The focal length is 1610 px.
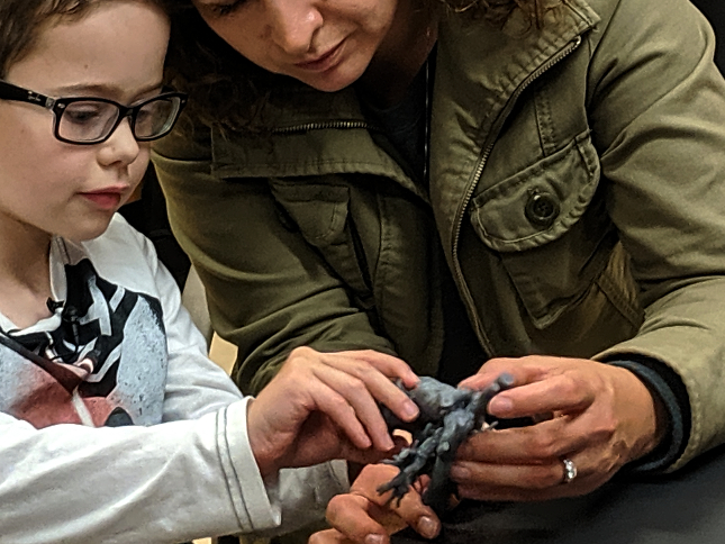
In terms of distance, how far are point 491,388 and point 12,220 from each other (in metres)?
0.36

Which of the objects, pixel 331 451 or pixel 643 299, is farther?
pixel 643 299

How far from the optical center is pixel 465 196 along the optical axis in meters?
1.23

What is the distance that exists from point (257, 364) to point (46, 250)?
0.85ft

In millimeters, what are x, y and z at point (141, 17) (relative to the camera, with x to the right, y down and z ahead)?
(-148, -170, 1092)

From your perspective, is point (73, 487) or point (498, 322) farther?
point (498, 322)

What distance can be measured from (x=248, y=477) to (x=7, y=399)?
0.58 ft

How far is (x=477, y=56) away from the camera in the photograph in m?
1.21

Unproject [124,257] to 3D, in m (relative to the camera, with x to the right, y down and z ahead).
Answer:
(-0.18, -0.01, 1.21)

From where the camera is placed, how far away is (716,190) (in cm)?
117

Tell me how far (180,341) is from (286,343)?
116 mm

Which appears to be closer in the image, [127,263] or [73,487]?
[73,487]

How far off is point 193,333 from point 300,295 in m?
0.11

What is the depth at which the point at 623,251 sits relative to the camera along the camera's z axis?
1343 millimetres

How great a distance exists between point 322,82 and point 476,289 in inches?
8.8

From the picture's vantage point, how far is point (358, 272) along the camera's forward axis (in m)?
1.33

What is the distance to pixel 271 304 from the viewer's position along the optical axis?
1.33 metres

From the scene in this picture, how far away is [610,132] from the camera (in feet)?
3.95

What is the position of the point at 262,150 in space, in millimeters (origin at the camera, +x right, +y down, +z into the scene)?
(-78, -95, 1267)

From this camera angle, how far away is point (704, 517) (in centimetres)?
92

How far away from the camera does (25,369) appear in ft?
3.50
